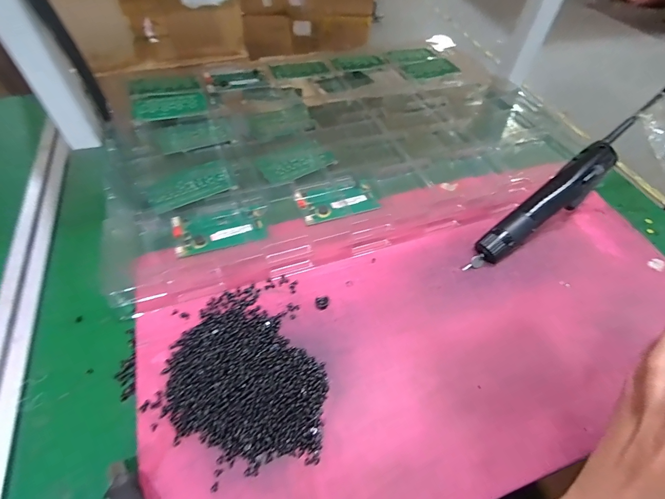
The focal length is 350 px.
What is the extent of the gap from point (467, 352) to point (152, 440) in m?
0.302

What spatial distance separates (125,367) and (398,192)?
0.376 meters

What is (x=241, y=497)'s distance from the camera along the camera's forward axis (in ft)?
0.901

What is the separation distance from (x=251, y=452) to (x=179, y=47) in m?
0.990

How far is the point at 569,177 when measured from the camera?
0.415 metres

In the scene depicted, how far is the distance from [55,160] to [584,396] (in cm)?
70.4

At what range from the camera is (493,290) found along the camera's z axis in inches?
15.85

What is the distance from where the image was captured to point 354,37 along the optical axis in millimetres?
2119

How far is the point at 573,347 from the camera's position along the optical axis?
1.190ft

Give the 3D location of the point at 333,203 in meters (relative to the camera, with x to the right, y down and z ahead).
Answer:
(0.002, -0.061, 0.460)

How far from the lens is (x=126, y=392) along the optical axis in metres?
0.316

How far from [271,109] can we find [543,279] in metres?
0.480

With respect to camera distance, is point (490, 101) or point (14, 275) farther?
point (490, 101)

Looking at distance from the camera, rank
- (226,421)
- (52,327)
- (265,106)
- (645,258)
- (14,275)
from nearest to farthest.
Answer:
(226,421) → (52,327) → (14,275) → (645,258) → (265,106)

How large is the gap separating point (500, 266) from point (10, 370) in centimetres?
51.8

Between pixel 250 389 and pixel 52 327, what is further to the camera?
pixel 52 327

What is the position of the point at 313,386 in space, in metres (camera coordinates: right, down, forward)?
(-0.018, 0.126, 0.320)

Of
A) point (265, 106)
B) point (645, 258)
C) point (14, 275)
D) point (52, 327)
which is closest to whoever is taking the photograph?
point (52, 327)

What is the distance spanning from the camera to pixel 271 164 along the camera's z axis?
0.506m

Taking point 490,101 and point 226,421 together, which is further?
point 490,101

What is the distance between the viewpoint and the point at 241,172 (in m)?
0.458

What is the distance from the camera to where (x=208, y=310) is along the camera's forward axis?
1.196 feet

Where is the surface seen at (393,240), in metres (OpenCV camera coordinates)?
(0.075, -0.012, 0.429)
